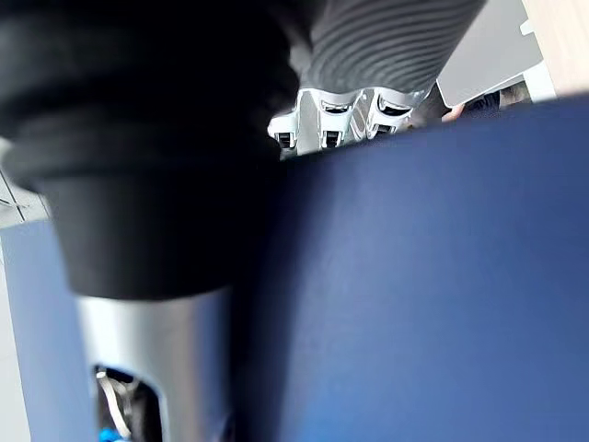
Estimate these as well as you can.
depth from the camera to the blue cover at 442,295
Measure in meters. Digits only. 0.054
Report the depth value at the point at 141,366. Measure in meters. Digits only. 0.067
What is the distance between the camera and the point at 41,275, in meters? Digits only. 0.155
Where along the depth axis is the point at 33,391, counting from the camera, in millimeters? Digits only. 173
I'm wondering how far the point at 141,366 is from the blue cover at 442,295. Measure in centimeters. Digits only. 7.0
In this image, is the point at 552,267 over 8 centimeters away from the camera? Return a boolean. false
